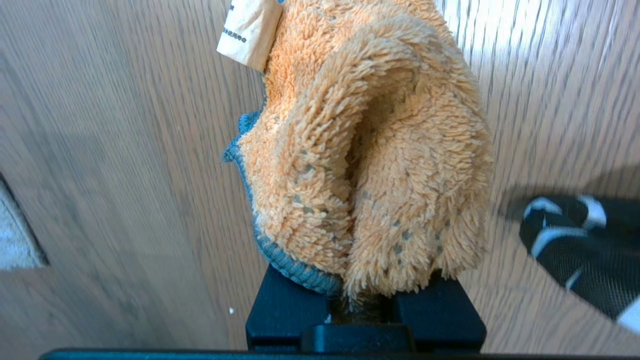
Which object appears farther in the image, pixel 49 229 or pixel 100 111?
pixel 49 229

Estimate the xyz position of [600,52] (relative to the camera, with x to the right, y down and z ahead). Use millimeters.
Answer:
(188, -83, 211)

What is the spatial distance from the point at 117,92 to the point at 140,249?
207 millimetres

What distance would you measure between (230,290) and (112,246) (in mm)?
177

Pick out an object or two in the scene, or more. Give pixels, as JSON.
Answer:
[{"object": "cloth", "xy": [365, 165]}, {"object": "white tag", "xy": [248, 31]}]

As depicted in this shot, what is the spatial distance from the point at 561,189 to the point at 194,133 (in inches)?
13.00

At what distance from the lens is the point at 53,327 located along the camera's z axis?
588 mm

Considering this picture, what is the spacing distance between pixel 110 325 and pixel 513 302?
0.595m

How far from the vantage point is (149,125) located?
0.331 metres

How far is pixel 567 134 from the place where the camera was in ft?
0.776

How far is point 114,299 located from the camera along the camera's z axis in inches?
19.39

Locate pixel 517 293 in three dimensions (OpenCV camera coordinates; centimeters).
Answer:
(19.0, 11.1, 30.3)

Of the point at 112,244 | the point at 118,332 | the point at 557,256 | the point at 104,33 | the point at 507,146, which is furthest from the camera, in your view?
the point at 118,332

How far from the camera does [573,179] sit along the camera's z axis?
24.8 centimetres

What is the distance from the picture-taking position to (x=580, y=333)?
30.4 cm

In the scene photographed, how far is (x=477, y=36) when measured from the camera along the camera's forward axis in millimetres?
225

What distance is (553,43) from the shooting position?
8.48 inches

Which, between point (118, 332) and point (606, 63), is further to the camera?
point (118, 332)
